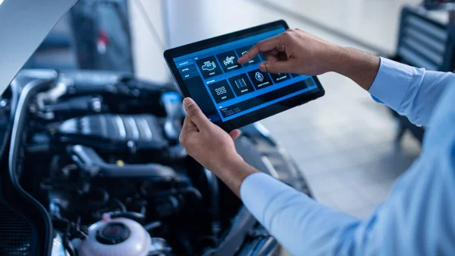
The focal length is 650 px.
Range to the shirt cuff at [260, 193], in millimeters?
1135 millimeters
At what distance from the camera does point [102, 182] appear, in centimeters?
159.0 centimeters
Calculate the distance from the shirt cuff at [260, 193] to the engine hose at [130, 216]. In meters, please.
0.457 meters
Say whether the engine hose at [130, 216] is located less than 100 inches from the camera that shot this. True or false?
True
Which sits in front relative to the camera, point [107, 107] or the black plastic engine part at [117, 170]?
The black plastic engine part at [117, 170]
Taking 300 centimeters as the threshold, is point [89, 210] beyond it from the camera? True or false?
False
